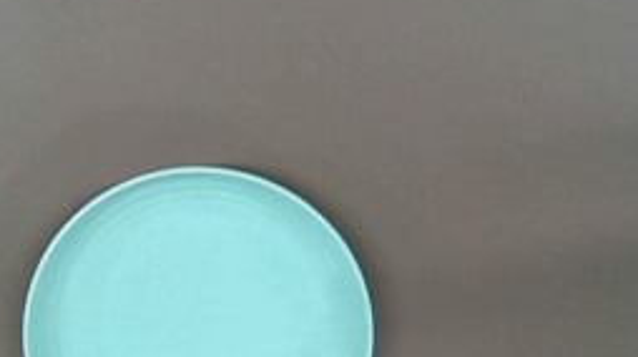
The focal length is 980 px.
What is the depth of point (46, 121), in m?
0.557
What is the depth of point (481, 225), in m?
0.568
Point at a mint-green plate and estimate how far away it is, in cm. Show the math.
Location: (197, 333)
Edge pixels: (26, 334), (373, 334)
Size in pixels = 373 − 26 = 347 px
Real size ≈ 19.7 cm
Depth = focal length × real size ÷ size in pixels = 980 × 19.7 ÷ 347 = 55.6 cm
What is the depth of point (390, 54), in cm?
55.2
